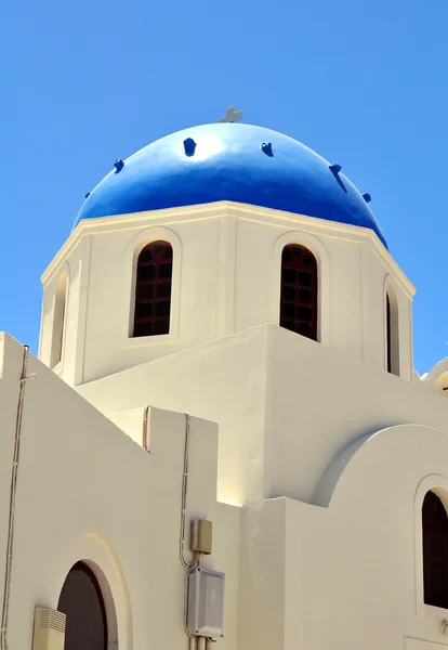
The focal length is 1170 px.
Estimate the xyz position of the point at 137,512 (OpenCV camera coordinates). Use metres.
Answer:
(-0.77, 1.67, 10.45)

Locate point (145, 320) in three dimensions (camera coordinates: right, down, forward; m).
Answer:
(-0.95, -0.06, 14.25)

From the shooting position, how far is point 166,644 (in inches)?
412

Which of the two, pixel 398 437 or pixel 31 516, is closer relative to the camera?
pixel 31 516

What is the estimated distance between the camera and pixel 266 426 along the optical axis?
38.7 feet

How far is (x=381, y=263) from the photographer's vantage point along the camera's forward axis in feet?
49.9

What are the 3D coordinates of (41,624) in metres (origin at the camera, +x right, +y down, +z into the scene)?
(-1.35, 2.22, 8.72)

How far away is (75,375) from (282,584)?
4.41 metres

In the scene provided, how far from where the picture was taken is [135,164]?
1541cm

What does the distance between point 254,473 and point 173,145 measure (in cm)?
539

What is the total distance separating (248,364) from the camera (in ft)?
40.0

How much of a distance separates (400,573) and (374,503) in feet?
2.54

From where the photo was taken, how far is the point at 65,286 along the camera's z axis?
611 inches

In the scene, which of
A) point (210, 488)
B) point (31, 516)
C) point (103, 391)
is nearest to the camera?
point (31, 516)

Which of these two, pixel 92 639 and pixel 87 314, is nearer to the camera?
pixel 92 639

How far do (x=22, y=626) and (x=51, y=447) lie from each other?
1.40m

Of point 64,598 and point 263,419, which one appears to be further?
point 263,419

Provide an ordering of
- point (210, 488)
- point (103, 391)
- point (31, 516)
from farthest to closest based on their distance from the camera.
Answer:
point (103, 391), point (210, 488), point (31, 516)

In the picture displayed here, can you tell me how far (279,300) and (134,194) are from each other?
7.80 feet

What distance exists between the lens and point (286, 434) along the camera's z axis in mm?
12000

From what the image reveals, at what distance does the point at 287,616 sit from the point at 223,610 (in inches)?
24.0

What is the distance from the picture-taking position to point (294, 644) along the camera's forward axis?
10.9 m

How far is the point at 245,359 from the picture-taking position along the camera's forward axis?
40.2 feet
